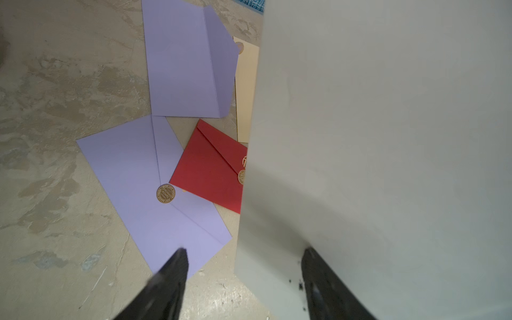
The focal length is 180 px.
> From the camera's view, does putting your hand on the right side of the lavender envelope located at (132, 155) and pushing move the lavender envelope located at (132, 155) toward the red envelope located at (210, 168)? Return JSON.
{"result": "no"}
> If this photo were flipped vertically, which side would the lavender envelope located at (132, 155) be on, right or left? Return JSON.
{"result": "left"}
